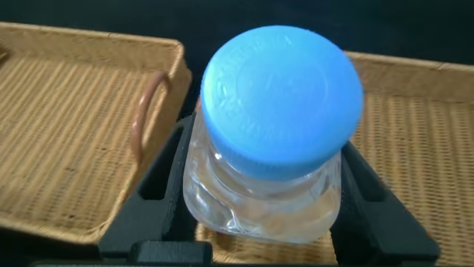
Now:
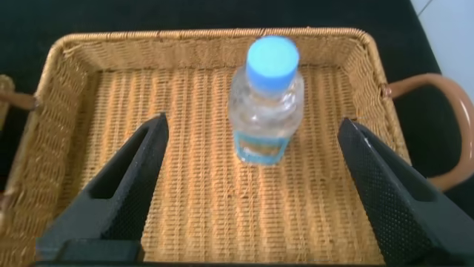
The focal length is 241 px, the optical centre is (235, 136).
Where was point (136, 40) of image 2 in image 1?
hidden
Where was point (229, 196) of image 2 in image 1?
hidden
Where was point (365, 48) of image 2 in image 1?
out of view
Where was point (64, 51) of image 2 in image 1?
hidden
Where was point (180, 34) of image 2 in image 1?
[361, 58]
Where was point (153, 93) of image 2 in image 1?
hidden
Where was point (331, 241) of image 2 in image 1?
out of view
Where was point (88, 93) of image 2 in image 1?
hidden
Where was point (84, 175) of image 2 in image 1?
hidden
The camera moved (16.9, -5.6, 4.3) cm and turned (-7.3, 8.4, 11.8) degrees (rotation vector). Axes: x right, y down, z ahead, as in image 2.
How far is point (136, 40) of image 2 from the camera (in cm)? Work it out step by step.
In image 1: hidden, so can't triangulate
Depth ≈ 30.9 cm
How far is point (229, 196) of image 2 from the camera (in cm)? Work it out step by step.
In image 1: hidden, so can't triangulate
Depth ≈ 29.4 cm
